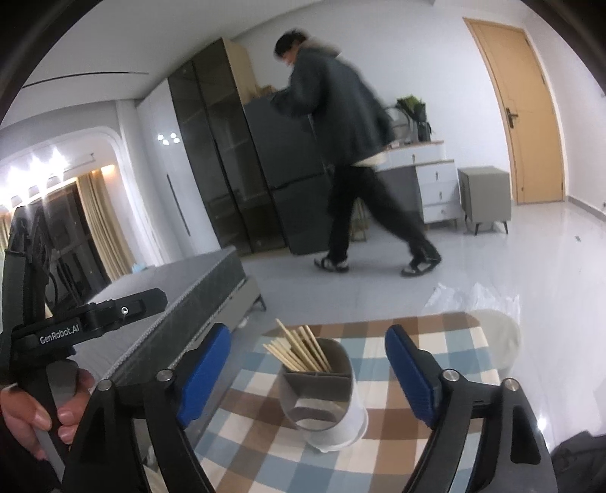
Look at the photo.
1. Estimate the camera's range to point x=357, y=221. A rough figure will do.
2.2 m
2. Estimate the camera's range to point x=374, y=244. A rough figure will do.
1.8 m
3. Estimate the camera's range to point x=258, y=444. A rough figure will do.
0.3 m
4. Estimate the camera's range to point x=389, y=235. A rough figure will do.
1.9 m
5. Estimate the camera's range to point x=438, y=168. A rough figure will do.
1.5 m
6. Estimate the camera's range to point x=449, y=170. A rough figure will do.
1.5 m
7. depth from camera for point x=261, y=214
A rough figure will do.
2.1 m
